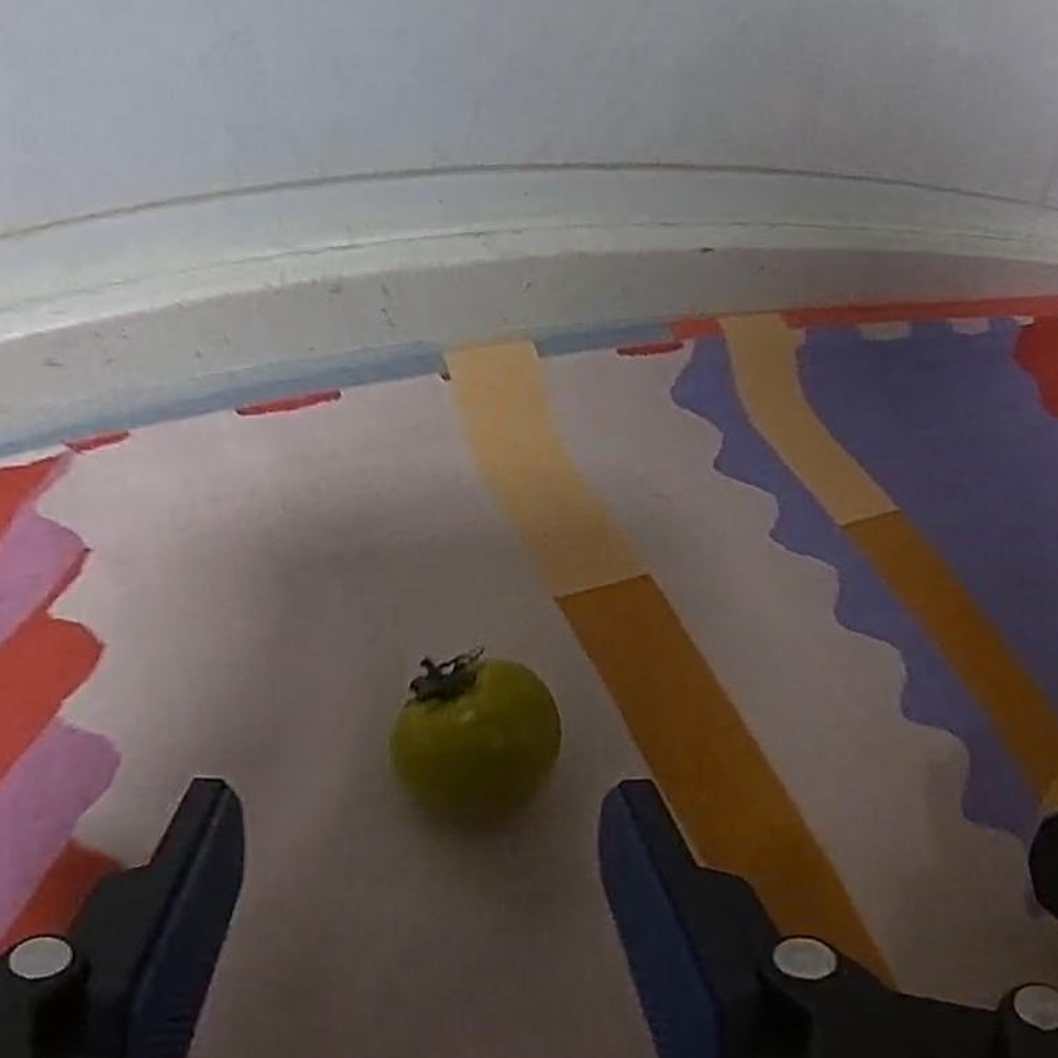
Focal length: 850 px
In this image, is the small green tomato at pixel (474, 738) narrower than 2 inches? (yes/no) yes
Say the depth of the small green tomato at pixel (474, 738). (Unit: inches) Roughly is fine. 5 inches
